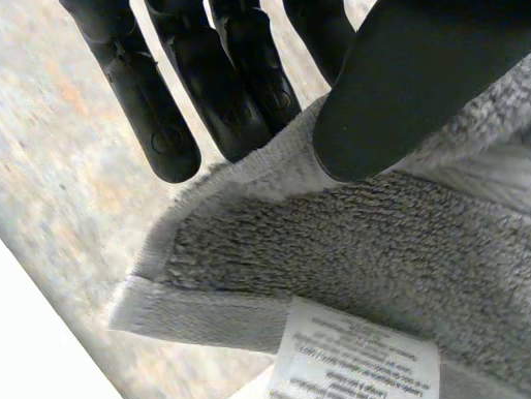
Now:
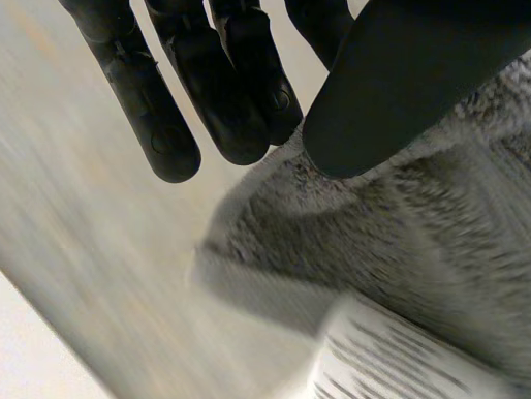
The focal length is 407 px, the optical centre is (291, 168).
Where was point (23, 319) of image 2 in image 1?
[42, 311]
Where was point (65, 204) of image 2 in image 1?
[80, 221]
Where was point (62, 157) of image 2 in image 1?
[80, 184]
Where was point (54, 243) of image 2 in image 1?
[69, 252]
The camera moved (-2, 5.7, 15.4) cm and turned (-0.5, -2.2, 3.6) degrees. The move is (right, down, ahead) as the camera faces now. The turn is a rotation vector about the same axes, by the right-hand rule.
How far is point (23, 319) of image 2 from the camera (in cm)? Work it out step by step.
Match in image 1: (42, 311)
Lens distortion: small
Corrected for the turn = (42, 311) rotated by (0.5, 2.2, -3.6) degrees = (73, 318)
Disparity in x = 73 - 23 = 50 px
Pixels from centre = 73 - 291 = -218 px
Depth = (focal length · move right - pixels from centre · move ahead) / disparity = (407 · (-2) - (-218) · 15.4) / 50 = (-814 - (-3357.2)) / 50 = 2543.2 / 50 = 50.9 cm
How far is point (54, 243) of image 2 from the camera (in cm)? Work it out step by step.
Match in image 1: (69, 252)
Lens distortion: small
Corrected for the turn = (69, 252) rotated by (0.5, 2.2, -3.6) degrees = (95, 260)
Disparity in x = 95 - 54 = 41 px
Pixels from centre = 95 - 291 = -196 px
Depth = (focal length · move right - pixels from centre · move ahead) / disparity = (407 · (-2) - (-196) · 15.4) / 41 = (-814 - (-3018.4)) / 41 = 2204.4 / 41 = 53.8 cm
